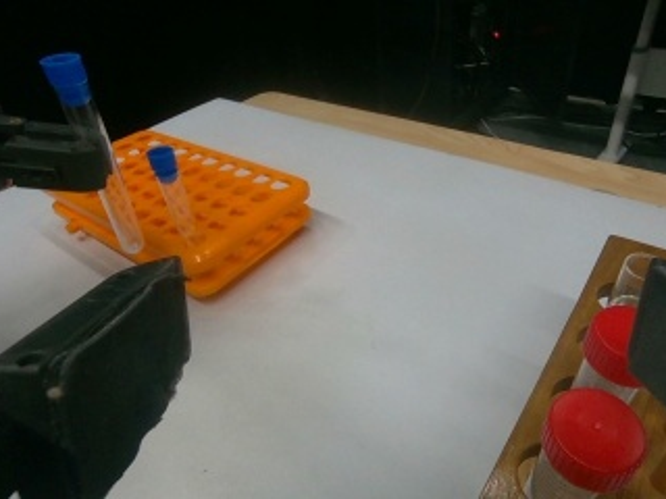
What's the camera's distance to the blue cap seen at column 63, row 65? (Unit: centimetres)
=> Looks like 20.0 cm.
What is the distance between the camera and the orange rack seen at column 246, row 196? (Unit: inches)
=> I'd estimate 14.3 in.
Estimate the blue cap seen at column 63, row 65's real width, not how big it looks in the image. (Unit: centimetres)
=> It measures about 1.5 cm.
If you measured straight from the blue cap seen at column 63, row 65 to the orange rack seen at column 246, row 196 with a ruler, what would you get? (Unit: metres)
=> The distance is about 0.173 m.
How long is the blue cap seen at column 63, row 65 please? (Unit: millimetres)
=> About 24 mm.
